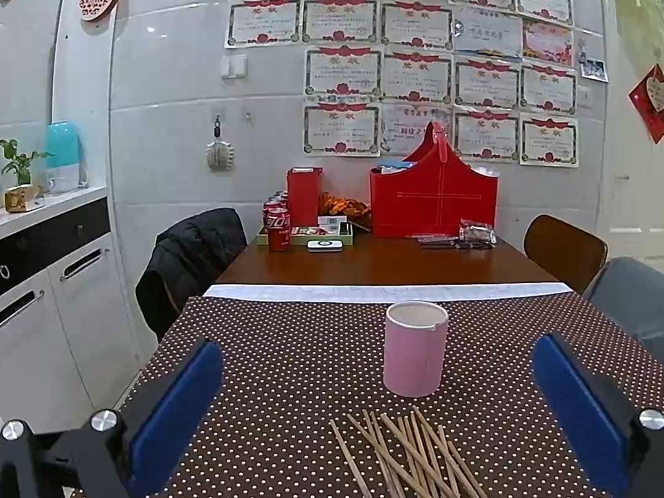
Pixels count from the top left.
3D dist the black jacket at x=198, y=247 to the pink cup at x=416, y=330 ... 0.685 m.
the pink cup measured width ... 0.076 m.
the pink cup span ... 0.132 m.
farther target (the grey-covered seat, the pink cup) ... The grey-covered seat.
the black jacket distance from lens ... 0.894 m.
